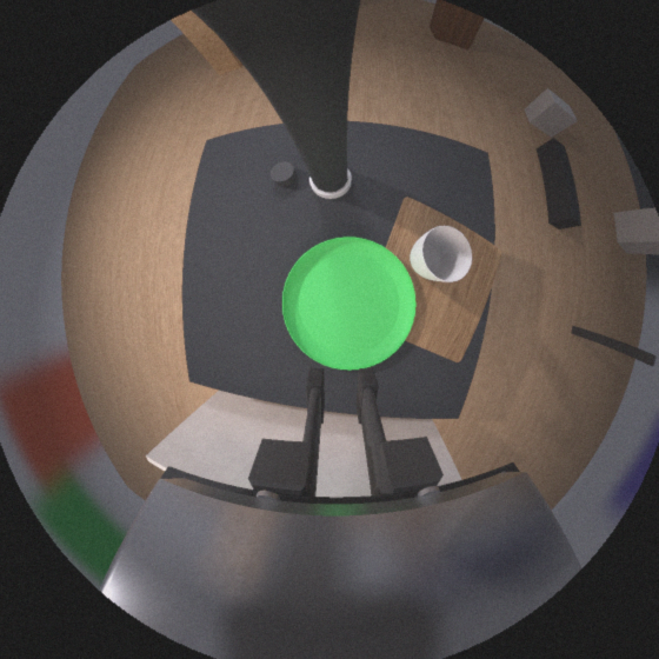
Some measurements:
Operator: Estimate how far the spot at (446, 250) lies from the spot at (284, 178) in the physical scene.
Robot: 374 mm
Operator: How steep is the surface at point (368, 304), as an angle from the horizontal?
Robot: 0 degrees
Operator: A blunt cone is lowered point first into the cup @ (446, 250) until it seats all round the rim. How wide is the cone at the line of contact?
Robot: 92 mm
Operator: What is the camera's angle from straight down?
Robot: 14 degrees
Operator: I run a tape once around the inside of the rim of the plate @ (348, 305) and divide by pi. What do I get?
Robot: 276 mm
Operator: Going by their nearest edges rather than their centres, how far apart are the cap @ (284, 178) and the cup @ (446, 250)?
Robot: 297 mm
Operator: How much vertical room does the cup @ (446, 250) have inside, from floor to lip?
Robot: 115 mm
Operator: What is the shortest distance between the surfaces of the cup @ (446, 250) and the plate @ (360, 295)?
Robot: 15 mm
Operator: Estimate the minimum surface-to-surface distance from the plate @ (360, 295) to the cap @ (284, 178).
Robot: 168 mm
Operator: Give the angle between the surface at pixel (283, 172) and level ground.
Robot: 1 degree
